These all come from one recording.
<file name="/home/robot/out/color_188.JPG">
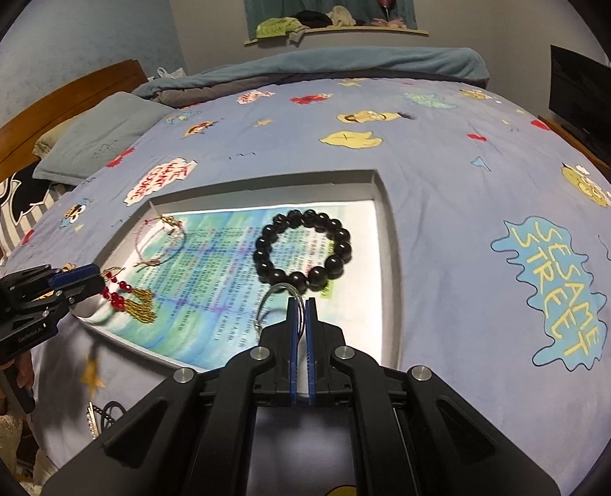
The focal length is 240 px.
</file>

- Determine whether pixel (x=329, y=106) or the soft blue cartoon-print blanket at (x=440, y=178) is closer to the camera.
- The soft blue cartoon-print blanket at (x=440, y=178) sits closer.
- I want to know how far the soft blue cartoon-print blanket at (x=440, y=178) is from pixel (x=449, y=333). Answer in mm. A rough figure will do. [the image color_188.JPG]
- Best guess: 187 mm.
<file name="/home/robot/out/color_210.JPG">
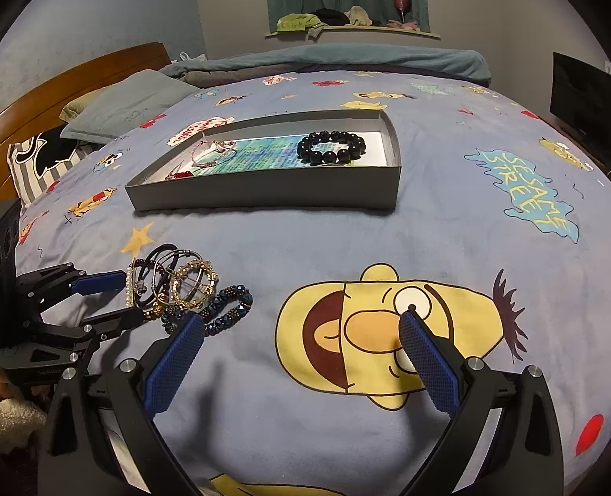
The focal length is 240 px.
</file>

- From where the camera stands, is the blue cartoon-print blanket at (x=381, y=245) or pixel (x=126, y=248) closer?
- The blue cartoon-print blanket at (x=381, y=245), it seems.
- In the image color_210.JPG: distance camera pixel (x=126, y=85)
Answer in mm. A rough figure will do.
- It's roughly 760 mm from the lens.
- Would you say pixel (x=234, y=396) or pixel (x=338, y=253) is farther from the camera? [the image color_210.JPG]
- Pixel (x=338, y=253) is further away.
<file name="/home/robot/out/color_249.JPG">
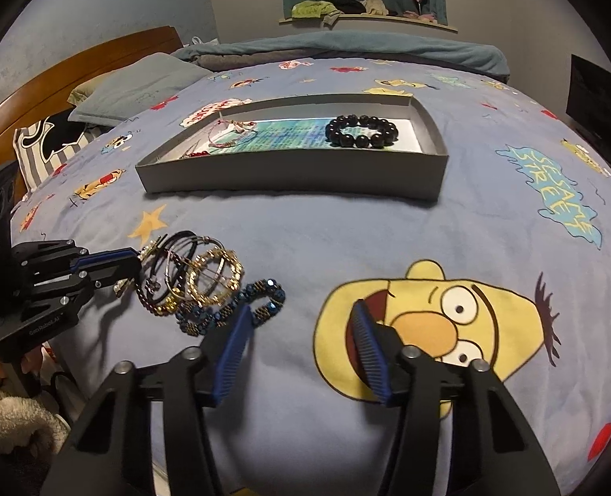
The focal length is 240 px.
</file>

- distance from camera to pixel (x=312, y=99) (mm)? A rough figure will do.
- Maybe 291 mm.
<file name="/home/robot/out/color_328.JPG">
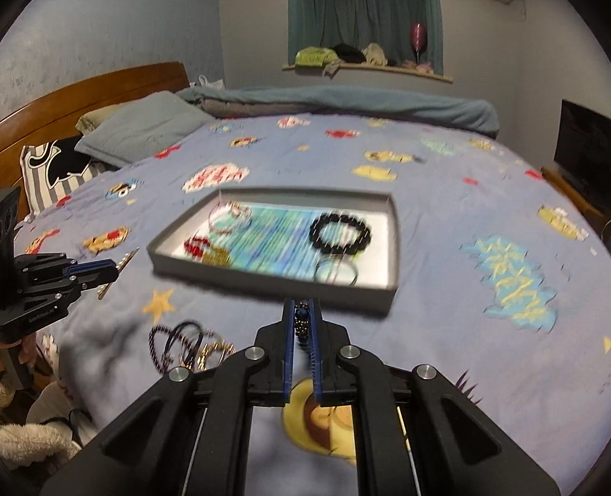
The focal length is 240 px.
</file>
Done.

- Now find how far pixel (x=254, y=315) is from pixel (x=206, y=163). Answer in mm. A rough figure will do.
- Somewhere around 549 mm.
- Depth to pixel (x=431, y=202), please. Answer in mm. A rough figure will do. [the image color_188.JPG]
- I'd say 213 mm.
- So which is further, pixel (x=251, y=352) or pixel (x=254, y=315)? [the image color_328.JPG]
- Pixel (x=254, y=315).
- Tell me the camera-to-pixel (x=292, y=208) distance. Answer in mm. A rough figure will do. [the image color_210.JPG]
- Pixel (x=292, y=208) sits about 192 mm away.
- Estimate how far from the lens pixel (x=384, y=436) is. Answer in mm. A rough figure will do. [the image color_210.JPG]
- About 90 mm from the camera.
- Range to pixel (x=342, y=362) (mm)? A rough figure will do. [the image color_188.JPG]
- The camera is 76 mm from pixel (x=342, y=362).
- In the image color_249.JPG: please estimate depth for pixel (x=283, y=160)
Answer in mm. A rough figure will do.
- Its depth is about 162 mm.
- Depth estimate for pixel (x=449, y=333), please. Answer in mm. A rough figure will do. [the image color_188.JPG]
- Its depth is about 127 mm.
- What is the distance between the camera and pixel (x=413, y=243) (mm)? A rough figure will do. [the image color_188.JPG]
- Its depth is about 183 mm.
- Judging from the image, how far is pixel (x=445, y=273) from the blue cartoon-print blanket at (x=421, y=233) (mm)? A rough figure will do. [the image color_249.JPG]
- Just about 30 mm.
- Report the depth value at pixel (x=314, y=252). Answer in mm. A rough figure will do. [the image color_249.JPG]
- About 144 mm from the camera.
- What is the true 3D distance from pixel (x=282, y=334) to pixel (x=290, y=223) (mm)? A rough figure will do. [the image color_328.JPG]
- It comes to 270 mm.
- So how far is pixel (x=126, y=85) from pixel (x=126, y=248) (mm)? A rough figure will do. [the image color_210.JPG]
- My estimate is 1217 mm.
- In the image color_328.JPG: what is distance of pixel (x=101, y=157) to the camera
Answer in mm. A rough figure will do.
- Maybe 678 mm.
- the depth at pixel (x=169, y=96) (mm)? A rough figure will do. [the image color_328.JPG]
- Depth: 1035 mm.
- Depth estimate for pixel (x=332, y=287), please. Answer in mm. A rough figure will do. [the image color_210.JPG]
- Looks like 149 mm.
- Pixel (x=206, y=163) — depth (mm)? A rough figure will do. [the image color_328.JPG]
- The depth is 619 mm.
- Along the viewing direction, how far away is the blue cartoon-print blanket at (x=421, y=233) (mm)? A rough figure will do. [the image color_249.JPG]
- Roughly 141 mm from the viewpoint.
